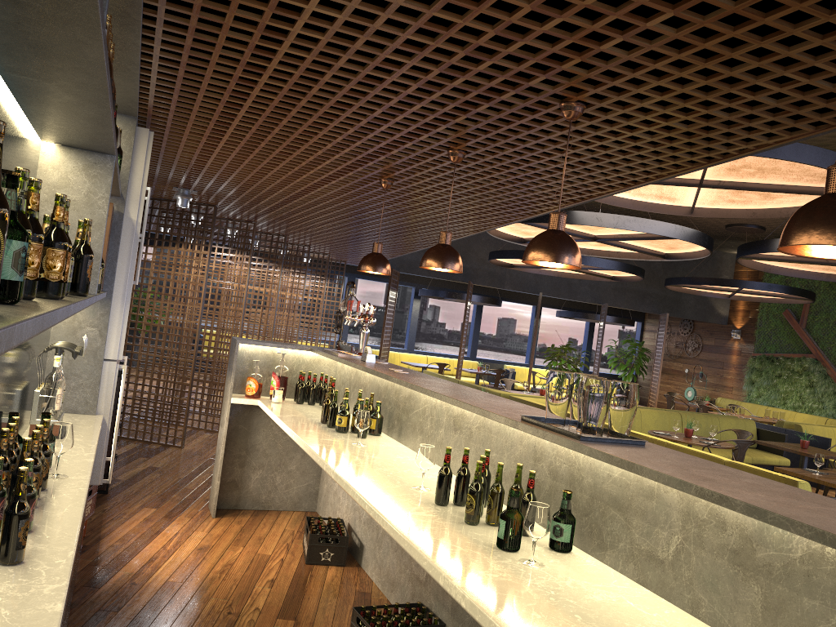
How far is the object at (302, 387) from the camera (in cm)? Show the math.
Endpoints: (303, 371), (298, 404)
Actual span ≈ 26.6 cm
Span in the image = sqrt((303 - 298)^2 + (404 - 371)^2) = 33 px
Focal length ≈ 720 px
Distance = focal length * actual span / span in the image = 720 * 26.6 / 33 = 580.4 cm
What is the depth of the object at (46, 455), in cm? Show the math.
Endpoints: (44, 412), (46, 488)
Actual span ≈ 27.4 cm
Span in the image = sqrt((46 - 44)^2 + (488 - 412)^2) = 76 px
Distance = focal length * actual span / span in the image = 720 * 27.4 / 76 = 259.6 cm
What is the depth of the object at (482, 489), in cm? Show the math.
Endpoints: (483, 455), (482, 515)
Actual span ≈ 25.5 cm
Span in the image = sqrt((483 - 482)^2 + (515 - 455)^2) = 60 px
Distance = focal length * actual span / span in the image = 720 * 25.5 / 60 = 306.0 cm
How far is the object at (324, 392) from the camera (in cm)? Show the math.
Endpoints: (327, 374), (321, 406)
Actual span ≈ 26.2 cm
Span in the image = sqrt((327 - 321)^2 + (406 - 374)^2) = 33 px
Distance = focal length * actual span / span in the image = 720 * 26.2 / 33 = 571.6 cm
